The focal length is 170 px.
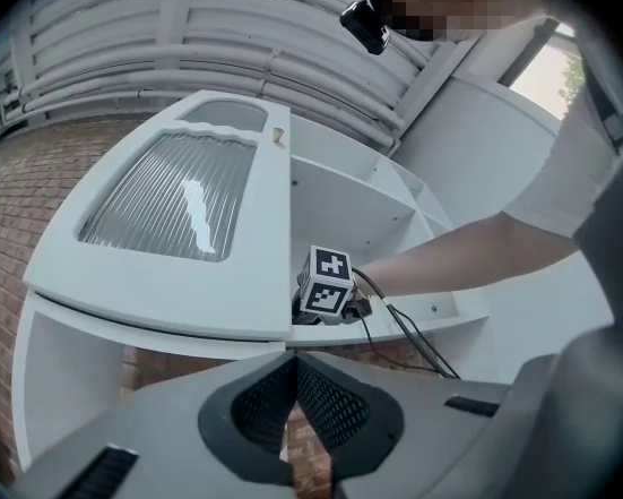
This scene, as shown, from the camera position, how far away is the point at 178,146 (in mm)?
211

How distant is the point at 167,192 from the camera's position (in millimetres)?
164

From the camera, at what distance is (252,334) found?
0.397ft

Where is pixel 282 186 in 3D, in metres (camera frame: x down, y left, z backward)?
(-0.088, 0.039, -0.228)

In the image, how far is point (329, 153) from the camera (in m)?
0.618

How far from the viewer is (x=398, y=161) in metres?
1.324

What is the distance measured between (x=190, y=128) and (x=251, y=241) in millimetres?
270

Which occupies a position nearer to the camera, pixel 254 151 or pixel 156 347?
pixel 156 347

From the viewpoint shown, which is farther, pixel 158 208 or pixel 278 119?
pixel 278 119

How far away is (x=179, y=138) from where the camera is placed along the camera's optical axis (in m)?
0.222

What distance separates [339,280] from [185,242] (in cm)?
19.0

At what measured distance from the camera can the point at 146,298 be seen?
96 millimetres

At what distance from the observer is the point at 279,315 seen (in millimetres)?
136

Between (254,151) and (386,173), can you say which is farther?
(386,173)

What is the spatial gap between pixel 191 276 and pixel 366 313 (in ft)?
0.927

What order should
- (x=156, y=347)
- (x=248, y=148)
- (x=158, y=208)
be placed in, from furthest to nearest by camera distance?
1. (x=248, y=148)
2. (x=158, y=208)
3. (x=156, y=347)

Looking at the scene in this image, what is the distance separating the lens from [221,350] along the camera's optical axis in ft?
0.376

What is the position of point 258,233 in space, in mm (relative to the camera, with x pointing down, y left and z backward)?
(-17, 55, -172)

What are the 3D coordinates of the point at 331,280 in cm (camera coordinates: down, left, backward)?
(4.1, -2.8, -22.6)

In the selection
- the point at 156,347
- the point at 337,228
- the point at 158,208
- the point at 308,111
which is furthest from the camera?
the point at 308,111

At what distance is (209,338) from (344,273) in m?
0.185

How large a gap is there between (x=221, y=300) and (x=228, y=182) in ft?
0.523

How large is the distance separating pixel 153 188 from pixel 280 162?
0.189 metres
